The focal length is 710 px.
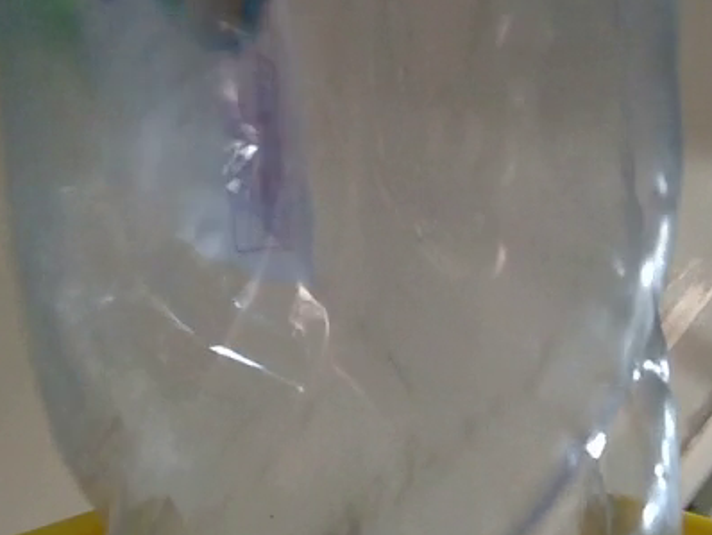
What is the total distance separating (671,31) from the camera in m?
0.218

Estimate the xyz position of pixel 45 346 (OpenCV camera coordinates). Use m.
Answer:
(-0.104, 0.026, 0.237)

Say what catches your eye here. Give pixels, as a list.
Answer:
- crushed clear plastic bottle (367, 290)

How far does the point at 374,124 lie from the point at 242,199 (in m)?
0.051

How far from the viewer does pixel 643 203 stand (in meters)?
0.230

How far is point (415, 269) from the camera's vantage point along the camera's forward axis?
231 millimetres

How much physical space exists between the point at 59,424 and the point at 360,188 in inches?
5.03

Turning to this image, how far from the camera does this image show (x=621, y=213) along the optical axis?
232 mm

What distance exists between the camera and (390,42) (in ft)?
0.756

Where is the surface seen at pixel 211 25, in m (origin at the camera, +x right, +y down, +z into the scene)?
(-0.048, -0.080, 0.233)

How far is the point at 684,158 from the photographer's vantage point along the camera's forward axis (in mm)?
219

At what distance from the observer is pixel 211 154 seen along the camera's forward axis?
239 millimetres

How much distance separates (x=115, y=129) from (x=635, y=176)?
0.177 meters

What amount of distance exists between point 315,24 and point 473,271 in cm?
9.6

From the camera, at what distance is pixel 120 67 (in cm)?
24.2
